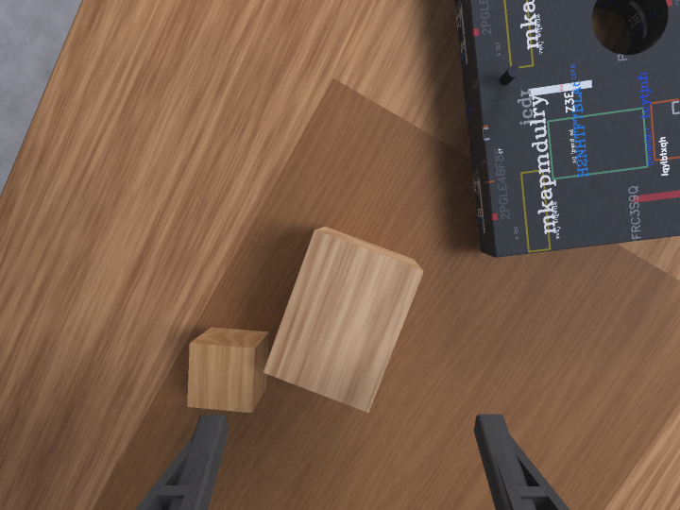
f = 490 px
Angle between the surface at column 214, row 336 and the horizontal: 90°
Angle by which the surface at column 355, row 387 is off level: 0°
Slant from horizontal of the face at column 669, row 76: 0°
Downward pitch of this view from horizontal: 84°
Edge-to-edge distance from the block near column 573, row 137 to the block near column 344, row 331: 3 centimetres
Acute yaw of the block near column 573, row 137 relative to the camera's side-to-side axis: 83°
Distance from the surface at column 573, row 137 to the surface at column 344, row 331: 13 centimetres
